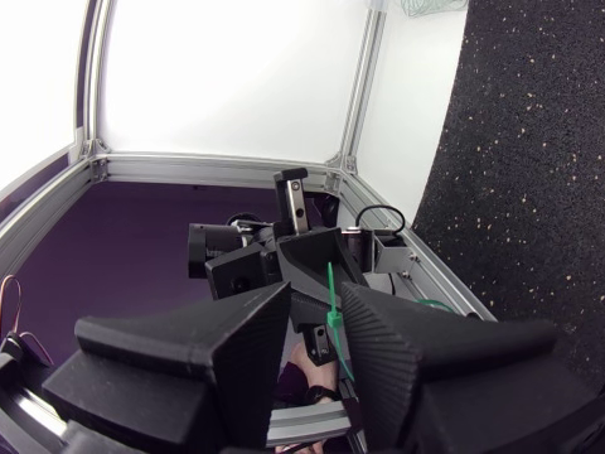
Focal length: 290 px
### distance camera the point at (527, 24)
The point at (527, 24) sits about 22.0 centimeters away.

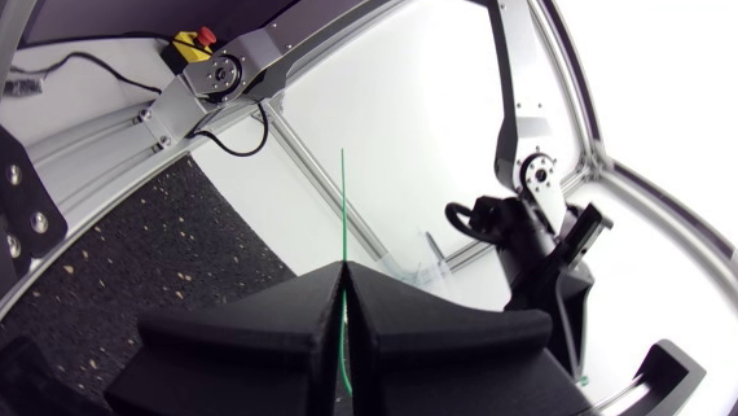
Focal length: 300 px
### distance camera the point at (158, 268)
The point at (158, 268) sits about 20.8 centimeters away.

